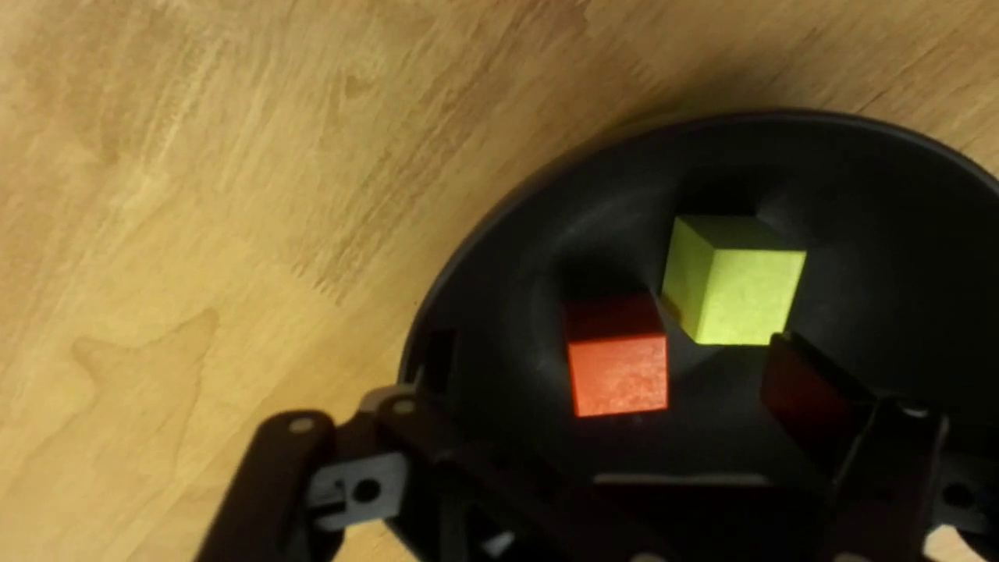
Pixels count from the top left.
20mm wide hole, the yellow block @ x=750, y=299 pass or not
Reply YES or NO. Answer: NO.
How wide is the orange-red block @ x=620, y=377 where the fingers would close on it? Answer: Best guess: 32mm.
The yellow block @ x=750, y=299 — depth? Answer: Somewhere near 177mm.
